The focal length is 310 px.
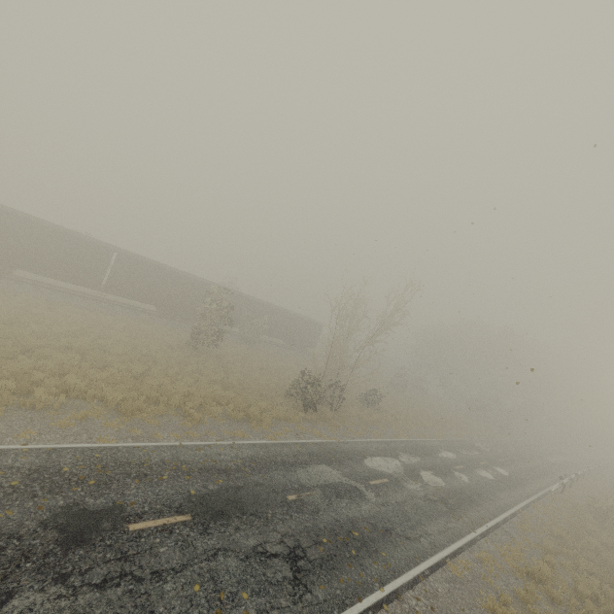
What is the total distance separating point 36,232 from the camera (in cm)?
2247

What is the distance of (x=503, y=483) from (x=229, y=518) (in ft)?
70.8

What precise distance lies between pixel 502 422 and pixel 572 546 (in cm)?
3457

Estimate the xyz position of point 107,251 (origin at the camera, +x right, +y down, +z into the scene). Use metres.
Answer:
(-16.35, -4.52, 25.48)

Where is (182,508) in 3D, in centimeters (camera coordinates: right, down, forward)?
(-340, 552, 846)

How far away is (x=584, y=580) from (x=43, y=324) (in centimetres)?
2947

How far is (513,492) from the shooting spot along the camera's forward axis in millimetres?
20828

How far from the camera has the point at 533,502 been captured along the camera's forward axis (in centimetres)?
2072

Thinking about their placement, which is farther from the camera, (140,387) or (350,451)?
(350,451)

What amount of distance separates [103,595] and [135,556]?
94cm

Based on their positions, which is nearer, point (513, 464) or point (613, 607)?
point (613, 607)

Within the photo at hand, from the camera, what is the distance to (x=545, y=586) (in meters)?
11.7

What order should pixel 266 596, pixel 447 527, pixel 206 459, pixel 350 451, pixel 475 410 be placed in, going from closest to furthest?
pixel 266 596, pixel 206 459, pixel 447 527, pixel 350 451, pixel 475 410

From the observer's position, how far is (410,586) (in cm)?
918

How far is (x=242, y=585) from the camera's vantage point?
23.1 feet

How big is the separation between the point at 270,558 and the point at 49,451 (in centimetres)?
685

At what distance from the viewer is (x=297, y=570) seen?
800cm

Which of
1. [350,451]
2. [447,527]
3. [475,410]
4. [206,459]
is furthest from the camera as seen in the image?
[475,410]

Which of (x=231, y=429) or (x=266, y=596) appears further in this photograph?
(x=231, y=429)

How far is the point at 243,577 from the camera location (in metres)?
7.22
